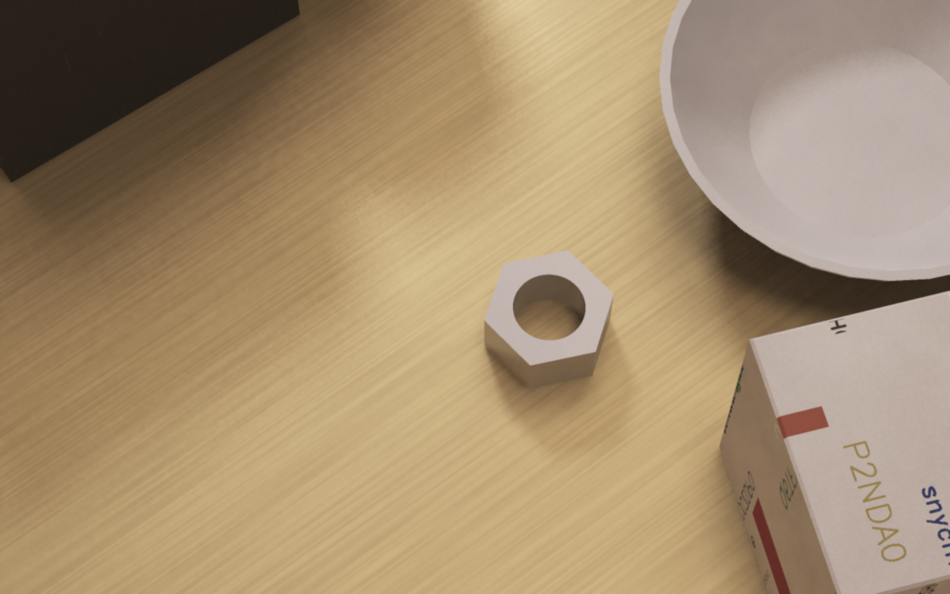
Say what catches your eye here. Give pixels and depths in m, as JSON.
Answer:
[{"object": "nut", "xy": [554, 286], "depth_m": 0.604}]

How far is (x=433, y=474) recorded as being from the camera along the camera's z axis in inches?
23.24

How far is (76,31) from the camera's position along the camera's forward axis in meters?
0.589

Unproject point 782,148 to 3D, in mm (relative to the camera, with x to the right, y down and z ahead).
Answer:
(91, -44, 630)

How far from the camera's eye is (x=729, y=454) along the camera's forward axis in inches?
22.93

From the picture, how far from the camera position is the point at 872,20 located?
0.644 metres

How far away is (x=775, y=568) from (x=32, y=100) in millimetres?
244

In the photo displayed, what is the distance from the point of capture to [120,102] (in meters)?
0.631

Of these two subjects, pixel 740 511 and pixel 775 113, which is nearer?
pixel 740 511

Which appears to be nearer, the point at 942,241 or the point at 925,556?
the point at 925,556

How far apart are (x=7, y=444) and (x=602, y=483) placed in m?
0.166

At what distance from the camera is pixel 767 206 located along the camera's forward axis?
2.023 ft

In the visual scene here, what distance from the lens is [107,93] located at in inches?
24.53

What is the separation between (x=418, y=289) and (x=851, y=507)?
0.522 feet

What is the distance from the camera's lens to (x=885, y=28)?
0.644 meters

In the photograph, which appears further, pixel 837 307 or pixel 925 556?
pixel 837 307

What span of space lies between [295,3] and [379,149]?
0.054 meters

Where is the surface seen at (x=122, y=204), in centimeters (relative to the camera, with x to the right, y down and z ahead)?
(-10.4, -2.7, 62.7)
